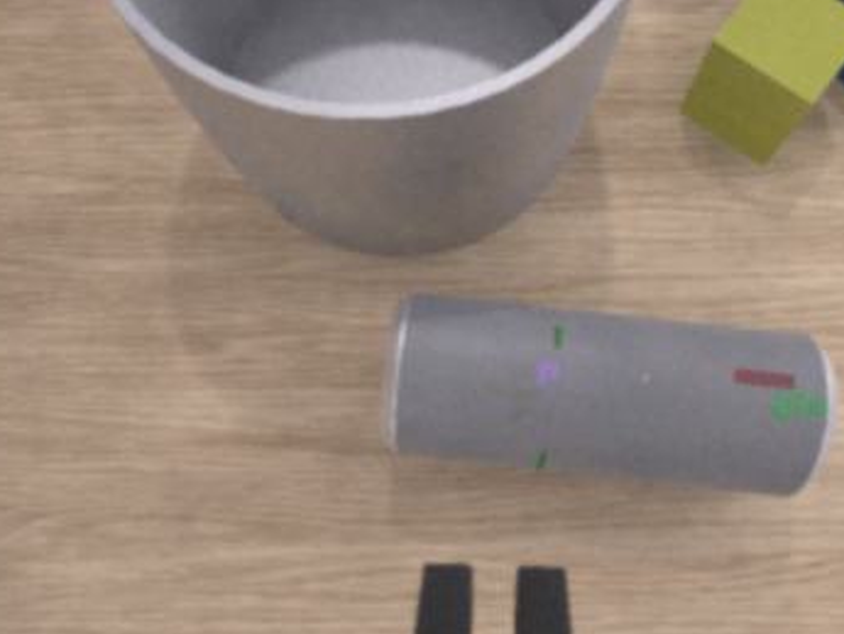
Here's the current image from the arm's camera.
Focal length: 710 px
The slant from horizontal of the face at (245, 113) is 89°.
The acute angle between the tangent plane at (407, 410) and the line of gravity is 53°.
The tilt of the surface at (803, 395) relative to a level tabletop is 0°.
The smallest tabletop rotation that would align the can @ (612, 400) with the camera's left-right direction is 7°.
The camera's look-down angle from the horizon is 71°.
